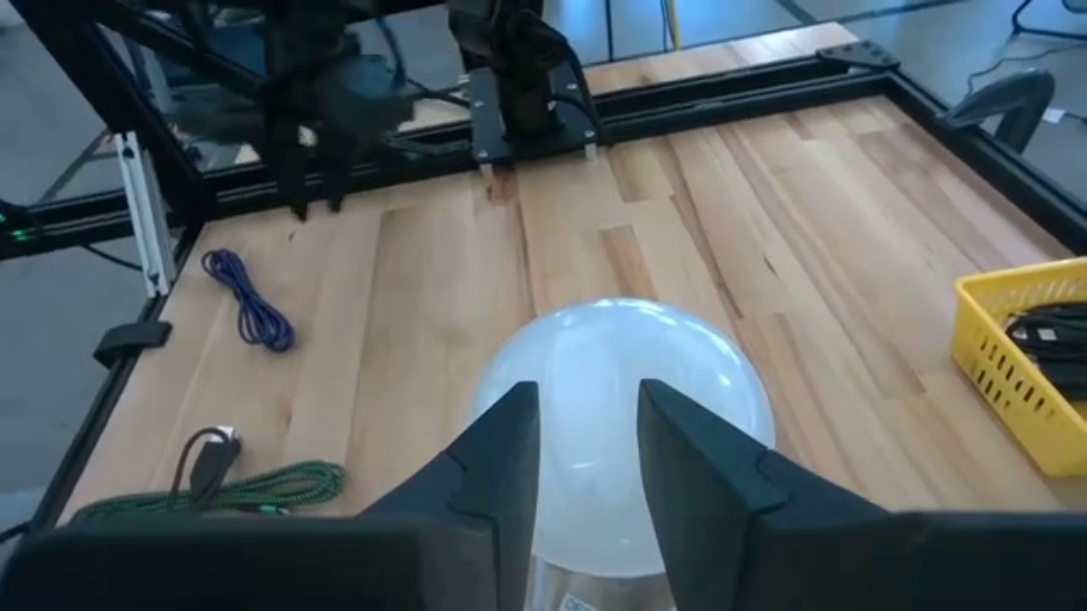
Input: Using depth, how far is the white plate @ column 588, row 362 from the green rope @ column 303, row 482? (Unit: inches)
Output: 9.9 inches
